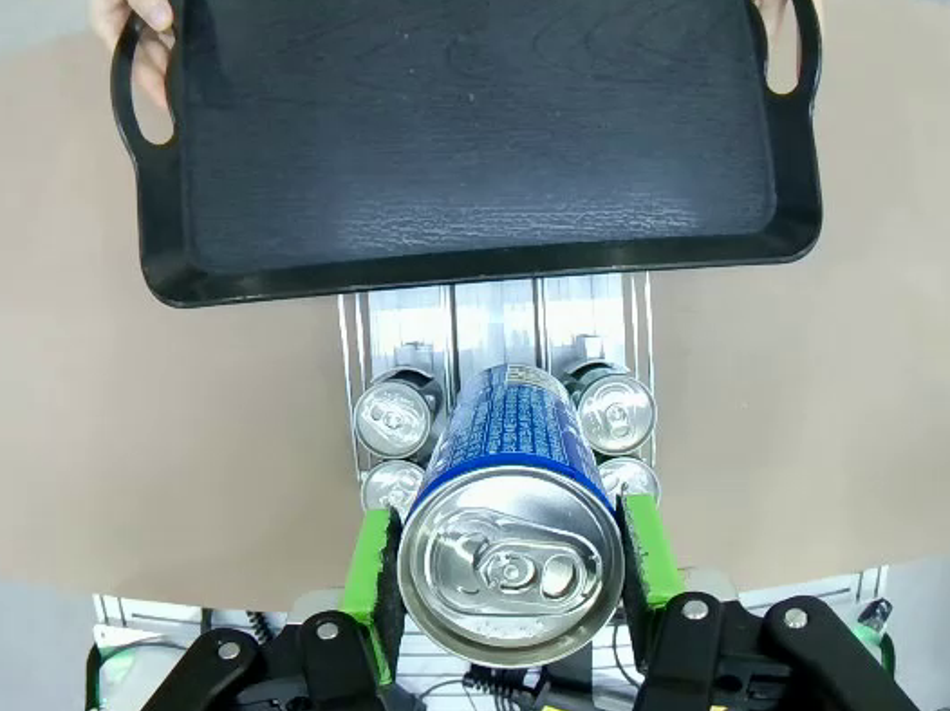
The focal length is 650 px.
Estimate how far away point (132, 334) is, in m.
0.569
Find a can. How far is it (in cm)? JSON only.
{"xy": [510, 563], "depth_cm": 13.3}
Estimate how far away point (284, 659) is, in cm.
10.8
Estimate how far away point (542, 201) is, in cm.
35.3
